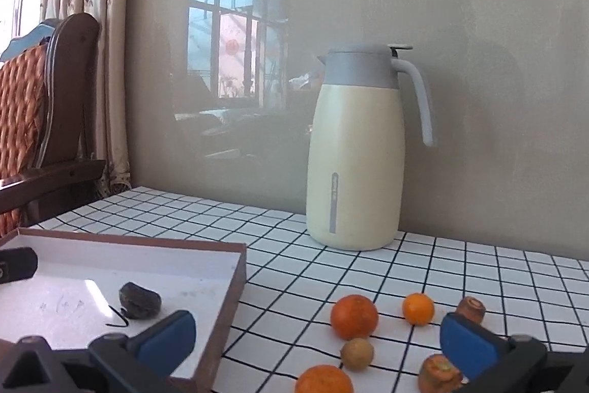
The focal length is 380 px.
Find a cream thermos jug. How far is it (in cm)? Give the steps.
Location: (358, 125)
Opposite edges: (362, 250), (381, 44)
Size in pixels = √((381 − 362)² + (250 − 44)²) = 207 px
Physical size ≈ 26.8 cm
Depth = focal length × physical size / size in pixels = 380 × 26.8 / 207 = 49.2 cm
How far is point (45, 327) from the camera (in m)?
0.29
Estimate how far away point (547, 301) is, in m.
0.39
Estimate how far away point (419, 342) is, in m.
0.33
